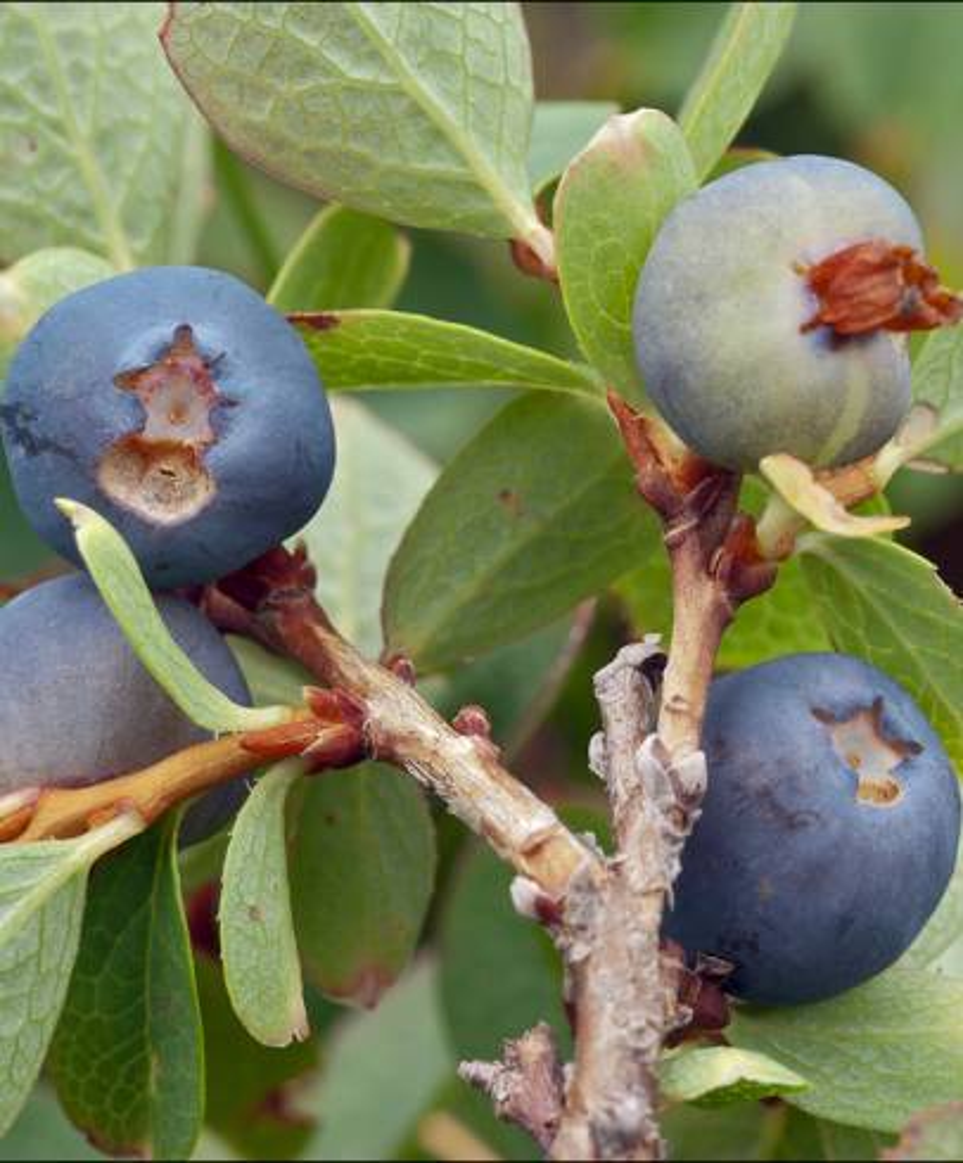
how long is the thing, the brown twig at (402, 725)
~1.2cm
The brown twig at (402, 725) — how wide is it in reality?
~0.2cm
From where this photo was taken, how far away is the brown twig at (402, 725)?
~8.9cm
